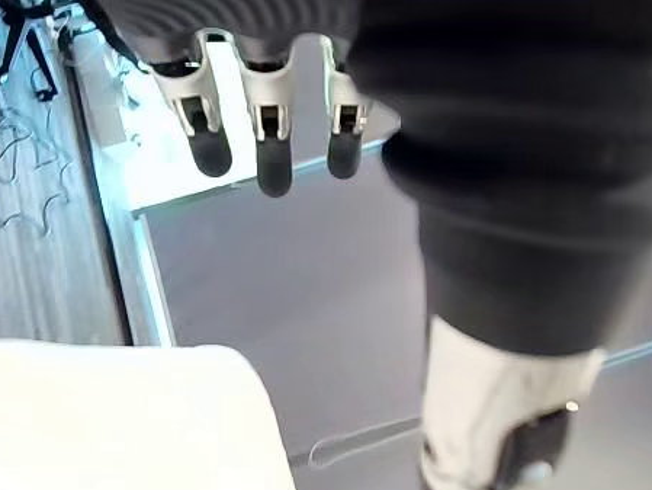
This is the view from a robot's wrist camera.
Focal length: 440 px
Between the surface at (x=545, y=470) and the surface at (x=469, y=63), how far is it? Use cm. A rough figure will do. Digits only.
10
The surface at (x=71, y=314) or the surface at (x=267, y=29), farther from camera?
surface at (x=71, y=314)
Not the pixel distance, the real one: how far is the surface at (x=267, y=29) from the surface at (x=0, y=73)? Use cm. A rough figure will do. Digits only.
178
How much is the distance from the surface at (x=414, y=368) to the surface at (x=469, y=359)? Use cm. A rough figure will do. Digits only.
201
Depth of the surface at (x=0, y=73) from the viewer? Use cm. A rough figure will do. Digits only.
141
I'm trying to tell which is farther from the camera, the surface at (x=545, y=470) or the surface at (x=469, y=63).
surface at (x=545, y=470)
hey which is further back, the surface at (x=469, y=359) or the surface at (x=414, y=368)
surface at (x=414, y=368)
